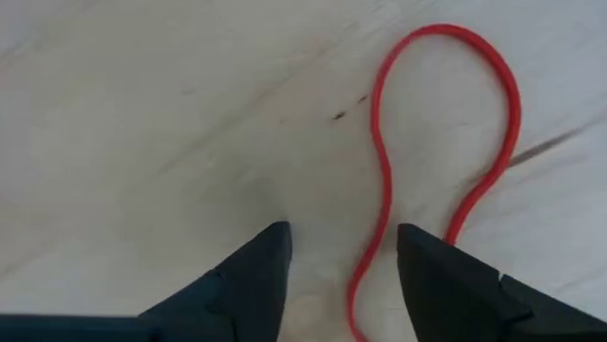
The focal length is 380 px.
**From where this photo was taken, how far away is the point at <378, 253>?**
Roughly 4.2 in from the viewpoint.

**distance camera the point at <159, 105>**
Roughly 3.8 in from the viewpoint.

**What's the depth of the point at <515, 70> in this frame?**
The point at <515, 70> sits about 3.8 in away.

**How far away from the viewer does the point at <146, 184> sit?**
Approximately 4.0 in.

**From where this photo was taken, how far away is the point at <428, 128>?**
3.9 in from the camera.

